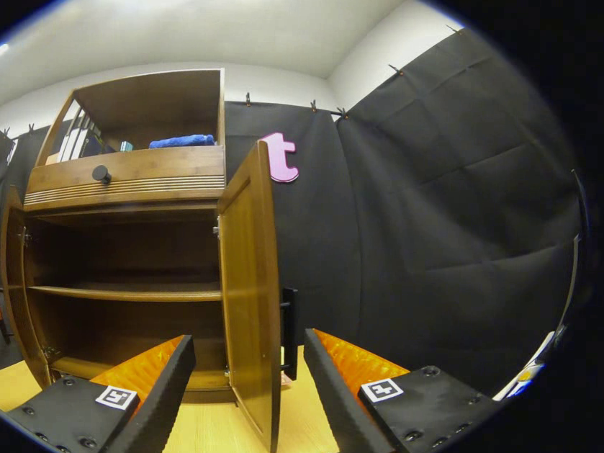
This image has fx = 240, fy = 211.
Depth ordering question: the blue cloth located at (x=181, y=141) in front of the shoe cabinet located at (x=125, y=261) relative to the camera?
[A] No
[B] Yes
B
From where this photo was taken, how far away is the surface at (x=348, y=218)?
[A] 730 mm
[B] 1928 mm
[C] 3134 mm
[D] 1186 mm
D
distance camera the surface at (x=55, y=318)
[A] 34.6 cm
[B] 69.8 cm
A
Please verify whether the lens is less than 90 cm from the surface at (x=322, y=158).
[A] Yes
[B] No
B
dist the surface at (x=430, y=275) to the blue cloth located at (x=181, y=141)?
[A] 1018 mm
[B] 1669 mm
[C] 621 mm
A
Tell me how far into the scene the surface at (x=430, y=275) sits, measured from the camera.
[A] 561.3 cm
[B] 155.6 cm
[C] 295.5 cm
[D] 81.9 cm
D
